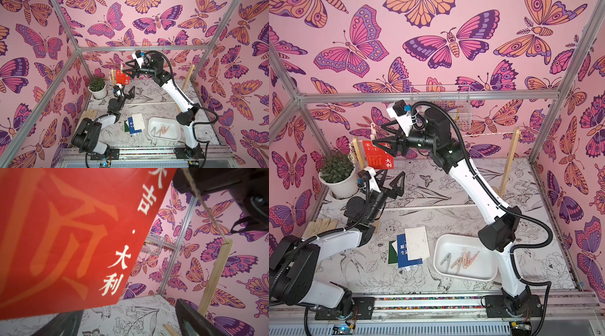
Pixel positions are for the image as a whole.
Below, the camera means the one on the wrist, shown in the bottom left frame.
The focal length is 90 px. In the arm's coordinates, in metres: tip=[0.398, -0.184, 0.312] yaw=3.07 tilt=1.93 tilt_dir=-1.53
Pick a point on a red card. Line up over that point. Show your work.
Red card: at (69, 237)
Spot straight below the gripper: (130, 303)
Offset right in the picture ≈ -0.051 m
Offset up in the picture ≈ -0.035 m (measured in the arm's xy plane; from this camera angle, the point appears above the landing spot)
Picture right, in the arm's axes = (cos(yaw), sin(yaw)) = (cos(3.07), sin(3.07)) = (-0.997, 0.072)
Picture up, in the arm's axes = (-sin(yaw), cos(yaw)) = (-0.072, -0.997)
Move = offset right × picture right + offset up × picture up = -0.051 × (-0.997, 0.072) + (-0.035) × (-0.072, -0.997) = (0.053, 0.031) m
Goal = tip + move = (0.398, -0.184) + (0.053, 0.031) = (0.451, -0.153) m
Distance to move = √(0.053² + 0.031²) = 0.061 m
Lined up before moving (within 0.02 m)? 0.061 ≥ 0.02, so no
